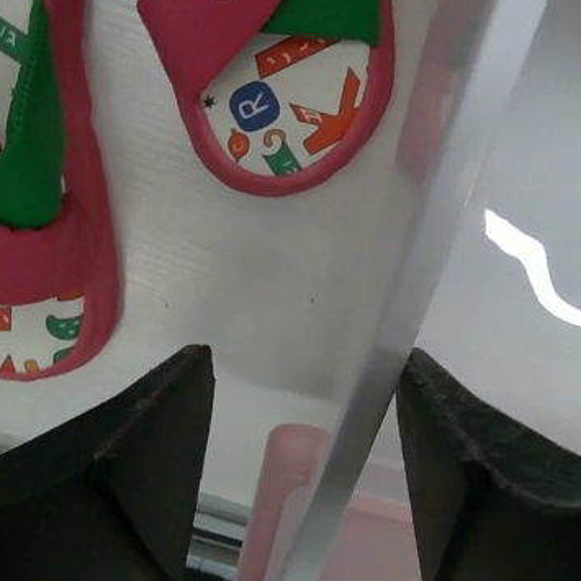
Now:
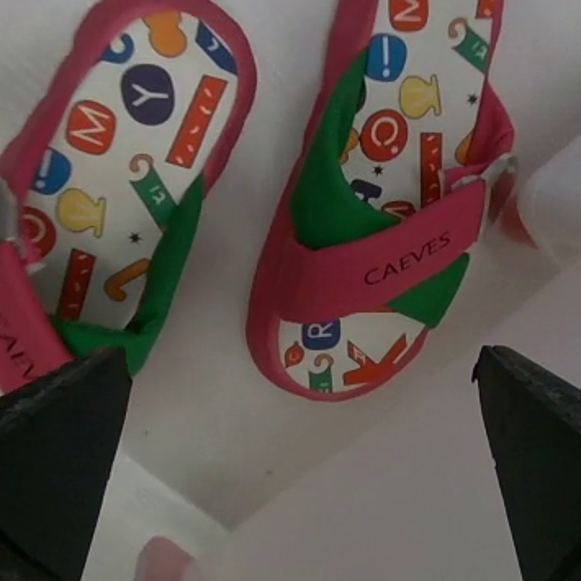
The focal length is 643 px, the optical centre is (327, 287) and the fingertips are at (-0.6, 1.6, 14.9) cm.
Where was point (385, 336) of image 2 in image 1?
[328, 81]
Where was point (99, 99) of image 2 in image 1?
out of view
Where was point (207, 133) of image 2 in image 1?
out of view
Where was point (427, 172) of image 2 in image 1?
out of view
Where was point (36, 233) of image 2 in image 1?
out of view
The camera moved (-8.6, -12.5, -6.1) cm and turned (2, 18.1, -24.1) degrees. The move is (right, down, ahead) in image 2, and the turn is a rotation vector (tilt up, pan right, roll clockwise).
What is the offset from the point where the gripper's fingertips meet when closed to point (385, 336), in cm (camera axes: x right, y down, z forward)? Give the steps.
Same point in image 1: (328, 81)
Lens distortion: small
With the camera's turn undone = (328, 81) rotated by (-2, -18.1, 24.1) degrees = (209, 75)
Shift in y = 75 − 336 = -261 px
Pixels from centre = 75 − 287 = -212 px
Depth = (focal length × move down − pixels from centre × move ahead) / shift = (643 × (-12.5) − (-212) × (-6.1)) / (-261) = (-8037.5 − 1293.2) / (-261) = -9330.7 / (-261) = 35.7 cm
Right of the camera = (x − centre x) × depth / focal length = (385 − 327) × 35.7 / 643 = 3.2 cm
Down from the camera = (y − centre y) × depth / focal length = (336 − 287) × 35.7 / 643 = 2.7 cm
From the fingertips = (right, down, depth) − fingertips = (3.2, 2.7, 35.7) − (-0.6, 1.6, 14.9) = (3.8, 1.1, 20.8) cm
Between the fingers? no
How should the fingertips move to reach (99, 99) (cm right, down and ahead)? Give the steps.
Same point in image 1: out of view, so can't triangulate
Depth ≈ 28.0 cm
Right of the camera = (x − centre x) × depth / focal length = (99 − 327) × 28.0 / 643 = -9.9 cm
Down from the camera = (y − centre y) × depth / focal length = (99 − 287) × 28.0 / 643 = -8.2 cm
From the fingertips = (right, down, depth) − fingertips = (-9.9, -8.2, 28.0) − (-0.6, 1.6, 14.9) = (-9.3, -9.8, 13.1) cm
Between the fingers? no
